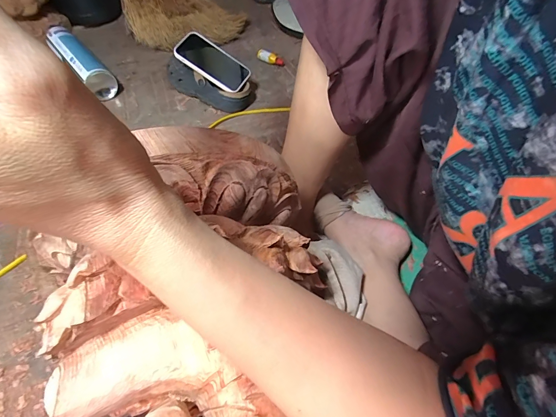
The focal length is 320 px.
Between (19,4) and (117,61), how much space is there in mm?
224

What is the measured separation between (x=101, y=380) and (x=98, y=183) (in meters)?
0.161

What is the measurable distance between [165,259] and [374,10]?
23.9 centimetres

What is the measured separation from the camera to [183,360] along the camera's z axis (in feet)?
0.649

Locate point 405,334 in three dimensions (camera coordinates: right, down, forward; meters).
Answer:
(0.121, 0.120, 0.306)

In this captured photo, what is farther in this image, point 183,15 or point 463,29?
point 183,15

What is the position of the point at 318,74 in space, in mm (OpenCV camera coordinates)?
(40, -133, 319)

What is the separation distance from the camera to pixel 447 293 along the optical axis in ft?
1.154

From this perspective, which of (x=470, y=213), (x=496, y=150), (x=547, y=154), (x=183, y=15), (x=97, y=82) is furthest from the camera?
(x=183, y=15)

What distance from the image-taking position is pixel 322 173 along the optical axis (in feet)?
1.325

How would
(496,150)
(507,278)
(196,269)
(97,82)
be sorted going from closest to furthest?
(196,269)
(507,278)
(496,150)
(97,82)

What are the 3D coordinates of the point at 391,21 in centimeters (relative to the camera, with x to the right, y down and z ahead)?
(8.5, -14.0, 24.1)

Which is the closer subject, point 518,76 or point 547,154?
point 547,154

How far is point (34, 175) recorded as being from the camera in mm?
100

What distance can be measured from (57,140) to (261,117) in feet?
2.051

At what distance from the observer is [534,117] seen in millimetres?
201

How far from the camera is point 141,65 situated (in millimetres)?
808

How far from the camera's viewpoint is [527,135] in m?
0.206

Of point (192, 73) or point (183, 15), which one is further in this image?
point (183, 15)

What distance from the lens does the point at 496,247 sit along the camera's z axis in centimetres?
20.3

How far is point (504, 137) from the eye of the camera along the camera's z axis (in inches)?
8.66

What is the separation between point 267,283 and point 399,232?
34.6 cm

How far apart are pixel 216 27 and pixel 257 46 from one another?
0.394 ft
